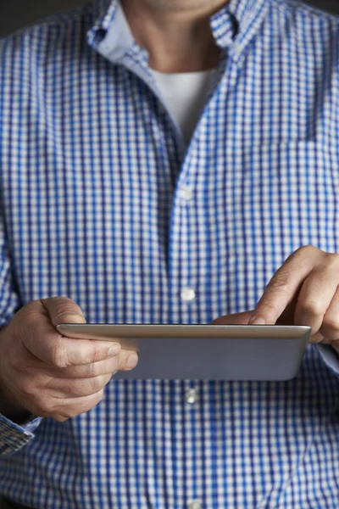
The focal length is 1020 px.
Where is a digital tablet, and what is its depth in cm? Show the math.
Location: (204, 349)
Opposite edges: (57, 328), (301, 356)
Span in the image = √((301 − 57)² + (356 − 328)²) = 246 px
Actual span ≈ 23.2 cm
Depth = focal length × actual span ÷ span in the image = 1020 × 23.2 ÷ 246 = 96.2 cm
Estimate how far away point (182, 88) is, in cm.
135.1
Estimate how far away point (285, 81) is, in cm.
130.9
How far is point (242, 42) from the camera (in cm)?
131.3
